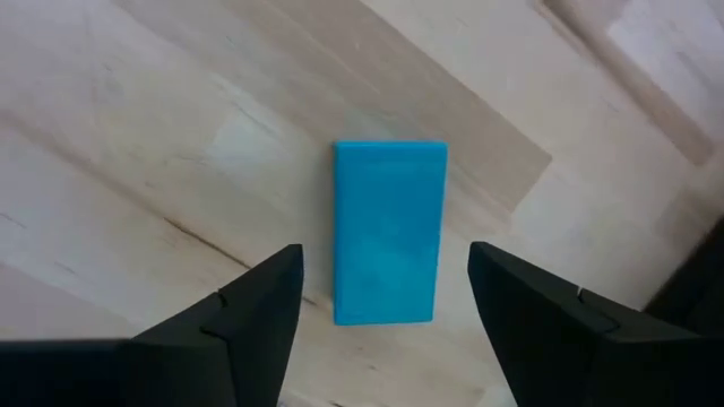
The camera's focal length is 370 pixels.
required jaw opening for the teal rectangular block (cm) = 3.6
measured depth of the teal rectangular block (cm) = 12.2
